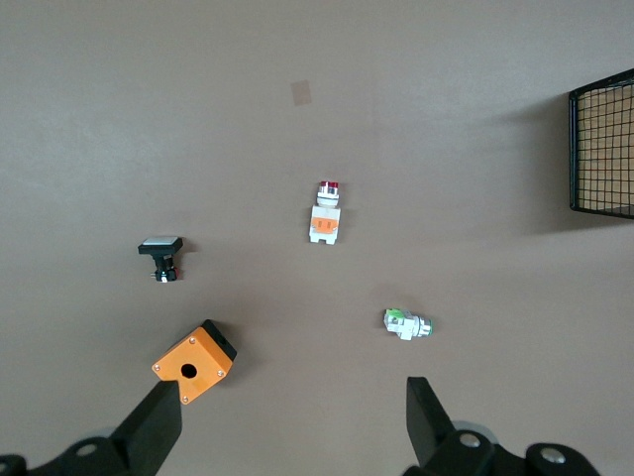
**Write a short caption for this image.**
Small parts scattered on a grey surface

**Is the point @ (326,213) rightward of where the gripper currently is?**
yes

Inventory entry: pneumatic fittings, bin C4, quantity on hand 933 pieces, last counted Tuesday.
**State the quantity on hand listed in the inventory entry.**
The quantity on hand is 933 pieces.

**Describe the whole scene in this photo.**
Several small parts lie spread out on a plain grey surface, including a white and orange piece with a red end, a black piece with a pale top, a white piece with a green patch, and an orange block with a dark hole. A black wire basket is partly visible at the right edge. Two dark gripper fingers reach in from the bottom.

